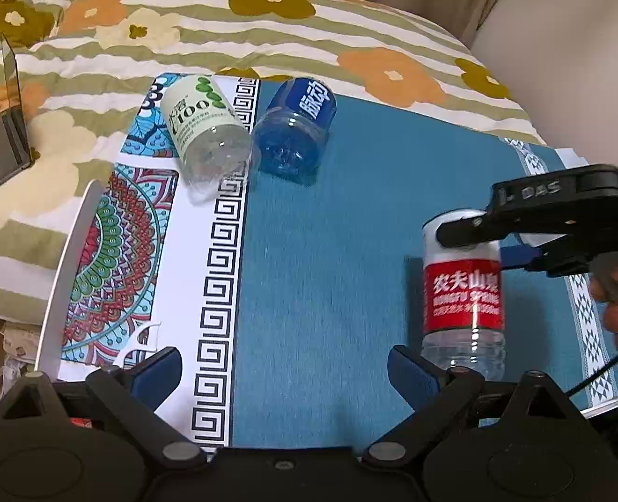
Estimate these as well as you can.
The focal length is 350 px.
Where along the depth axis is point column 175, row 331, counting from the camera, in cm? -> 22.5 cm
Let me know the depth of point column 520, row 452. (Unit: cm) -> 5.3 cm
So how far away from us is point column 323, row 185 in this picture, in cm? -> 31.7 cm
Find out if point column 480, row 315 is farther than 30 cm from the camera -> no
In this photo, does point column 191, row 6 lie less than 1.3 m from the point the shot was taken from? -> yes
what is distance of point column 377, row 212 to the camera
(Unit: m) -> 0.317 m
